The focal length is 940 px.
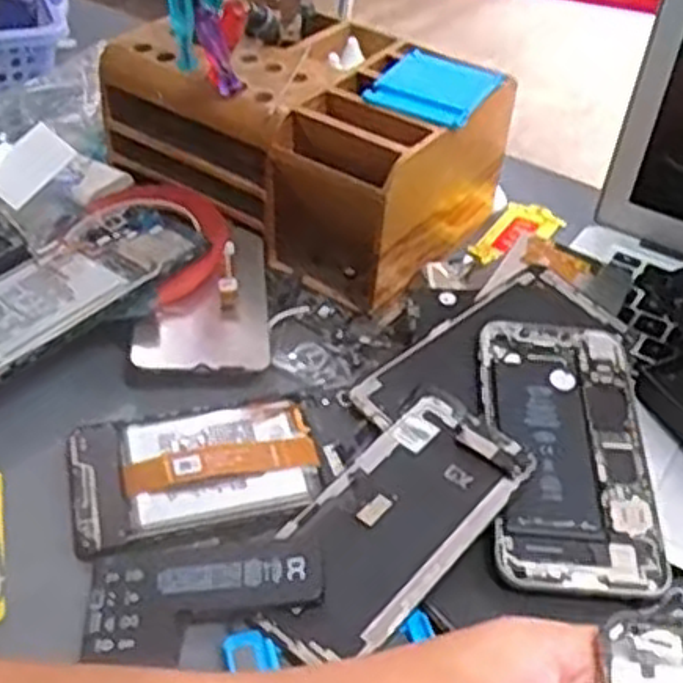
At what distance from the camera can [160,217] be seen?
536mm

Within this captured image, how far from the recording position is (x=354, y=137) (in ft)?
1.764

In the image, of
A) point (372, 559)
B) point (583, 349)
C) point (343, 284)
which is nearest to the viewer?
point (372, 559)

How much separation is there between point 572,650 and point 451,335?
22.4 centimetres

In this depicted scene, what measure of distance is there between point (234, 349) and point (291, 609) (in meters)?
0.155

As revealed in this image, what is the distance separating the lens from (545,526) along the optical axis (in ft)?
1.343

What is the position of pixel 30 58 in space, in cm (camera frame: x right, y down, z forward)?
(-21.5, -19.6, 64.9)

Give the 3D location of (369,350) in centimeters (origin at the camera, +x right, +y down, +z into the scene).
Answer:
(1.5, 0.5, 50.9)

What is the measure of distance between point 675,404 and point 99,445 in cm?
28.1

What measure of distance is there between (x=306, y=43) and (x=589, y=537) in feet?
1.093

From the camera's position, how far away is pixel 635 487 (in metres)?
0.429

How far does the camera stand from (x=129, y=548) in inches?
15.81

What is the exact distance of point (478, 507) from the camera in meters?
0.407

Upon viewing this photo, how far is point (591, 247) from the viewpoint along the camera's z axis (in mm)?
586

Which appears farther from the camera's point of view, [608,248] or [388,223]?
[608,248]

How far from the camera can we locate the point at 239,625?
0.378 metres

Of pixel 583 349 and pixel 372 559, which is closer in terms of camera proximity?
pixel 372 559

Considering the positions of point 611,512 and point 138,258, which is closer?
point 611,512

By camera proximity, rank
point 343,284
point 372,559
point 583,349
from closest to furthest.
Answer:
point 372,559, point 583,349, point 343,284

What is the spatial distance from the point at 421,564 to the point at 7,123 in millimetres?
374

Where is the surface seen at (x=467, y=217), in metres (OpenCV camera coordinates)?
(0.078, -0.077, 0.581)

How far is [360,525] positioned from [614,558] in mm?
110

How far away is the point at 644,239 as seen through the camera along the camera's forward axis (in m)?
0.586
